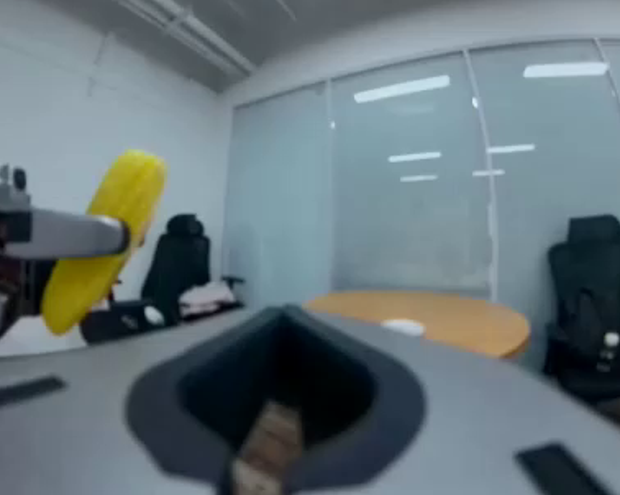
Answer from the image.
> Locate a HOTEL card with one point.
I can't tell, because I don't see any HOTEL card.
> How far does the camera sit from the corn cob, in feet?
0.5ft
